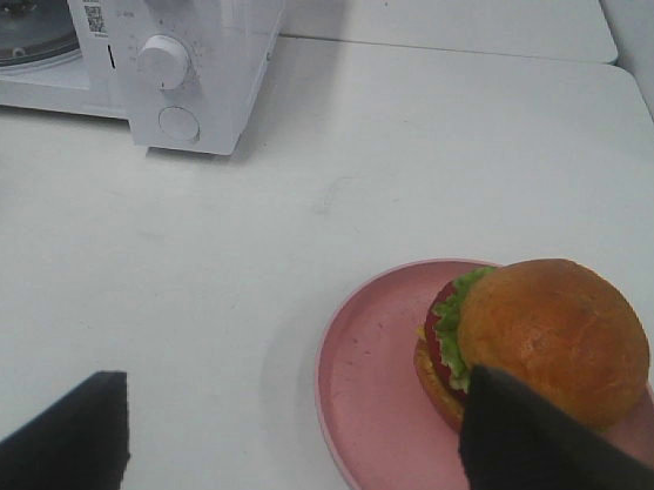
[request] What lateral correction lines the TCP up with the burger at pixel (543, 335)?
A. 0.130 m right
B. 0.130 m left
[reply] A. 0.130 m right
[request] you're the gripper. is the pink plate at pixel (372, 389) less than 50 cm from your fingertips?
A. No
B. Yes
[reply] B. Yes
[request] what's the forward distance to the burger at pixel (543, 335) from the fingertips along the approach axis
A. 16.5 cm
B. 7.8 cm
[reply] A. 16.5 cm
